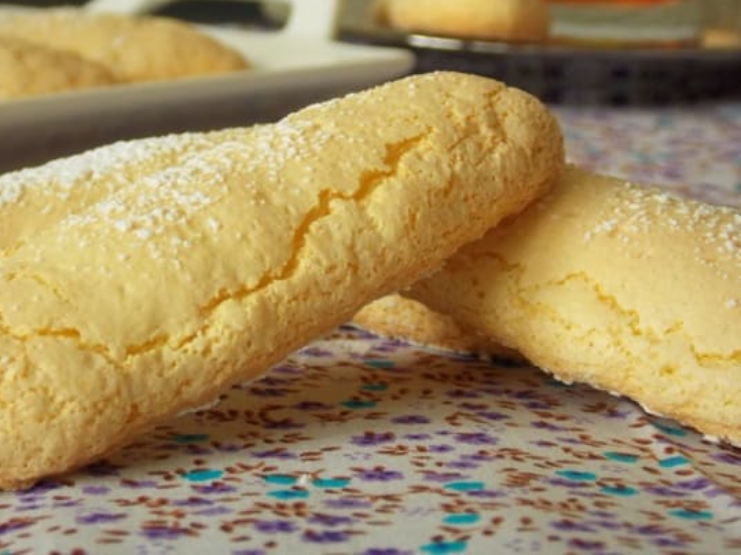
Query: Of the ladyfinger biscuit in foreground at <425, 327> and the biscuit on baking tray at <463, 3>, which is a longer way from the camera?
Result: The biscuit on baking tray, by depth.
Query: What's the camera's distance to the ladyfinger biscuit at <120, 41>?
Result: It's about 46.1cm away.
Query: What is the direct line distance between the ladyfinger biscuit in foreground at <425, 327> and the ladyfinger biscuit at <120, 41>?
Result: approx 14.4cm
